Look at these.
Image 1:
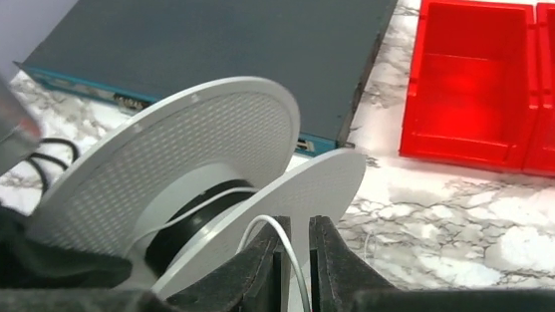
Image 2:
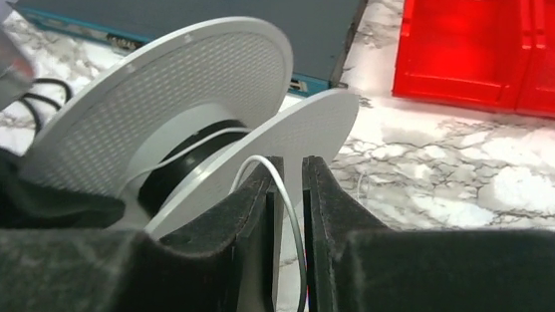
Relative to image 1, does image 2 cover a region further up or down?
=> down
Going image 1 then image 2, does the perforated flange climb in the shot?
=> yes
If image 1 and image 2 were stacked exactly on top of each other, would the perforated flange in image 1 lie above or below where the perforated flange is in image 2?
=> below
